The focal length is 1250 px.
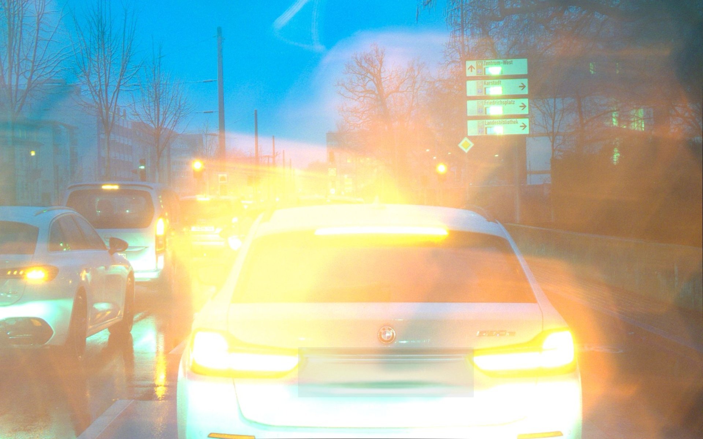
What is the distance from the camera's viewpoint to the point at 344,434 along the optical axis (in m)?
4.97

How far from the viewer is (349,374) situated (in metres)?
4.99

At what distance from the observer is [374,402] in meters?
4.99

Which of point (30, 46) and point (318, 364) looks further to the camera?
point (30, 46)

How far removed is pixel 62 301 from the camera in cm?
1072

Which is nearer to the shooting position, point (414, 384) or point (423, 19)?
point (414, 384)

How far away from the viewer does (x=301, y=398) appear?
16.5 feet

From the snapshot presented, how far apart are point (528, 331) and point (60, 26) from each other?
21.1m

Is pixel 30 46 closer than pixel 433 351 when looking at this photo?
No

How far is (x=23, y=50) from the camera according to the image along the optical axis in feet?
79.7

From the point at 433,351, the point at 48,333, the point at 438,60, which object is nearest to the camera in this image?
the point at 433,351

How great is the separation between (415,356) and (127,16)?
30685 mm

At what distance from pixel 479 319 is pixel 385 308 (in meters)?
0.38

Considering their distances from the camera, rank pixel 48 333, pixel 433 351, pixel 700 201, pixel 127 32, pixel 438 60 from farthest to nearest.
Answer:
pixel 438 60 > pixel 127 32 > pixel 700 201 > pixel 48 333 > pixel 433 351

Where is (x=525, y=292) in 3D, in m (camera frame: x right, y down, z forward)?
(0.71, 0.31, 5.03)

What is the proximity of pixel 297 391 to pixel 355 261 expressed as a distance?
56 centimetres

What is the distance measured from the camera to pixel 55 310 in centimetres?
1059

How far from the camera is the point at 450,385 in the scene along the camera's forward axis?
4.98 metres

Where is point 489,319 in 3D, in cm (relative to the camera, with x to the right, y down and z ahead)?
(56, 41, 502)

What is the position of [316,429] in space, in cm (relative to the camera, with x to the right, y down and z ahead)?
(-13, 84, 498)

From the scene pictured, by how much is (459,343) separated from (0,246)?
6505mm

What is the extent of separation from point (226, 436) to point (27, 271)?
19.8ft

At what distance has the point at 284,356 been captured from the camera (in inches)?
195
